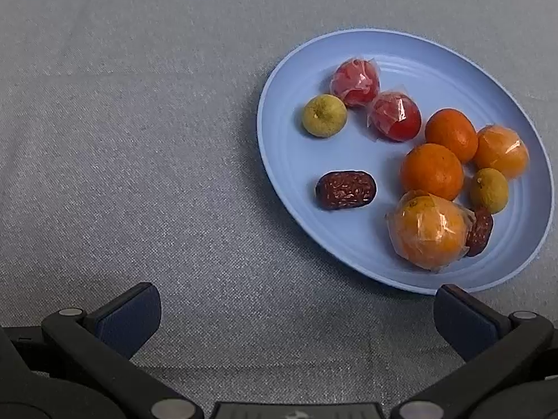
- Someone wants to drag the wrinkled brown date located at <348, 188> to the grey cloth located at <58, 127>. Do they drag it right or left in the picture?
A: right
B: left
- B
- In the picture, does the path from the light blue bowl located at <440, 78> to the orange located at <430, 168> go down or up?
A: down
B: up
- A
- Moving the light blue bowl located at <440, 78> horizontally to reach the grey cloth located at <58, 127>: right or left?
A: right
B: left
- B
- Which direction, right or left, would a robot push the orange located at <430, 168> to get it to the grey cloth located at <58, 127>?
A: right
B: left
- B
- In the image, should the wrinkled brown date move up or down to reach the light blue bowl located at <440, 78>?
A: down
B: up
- B
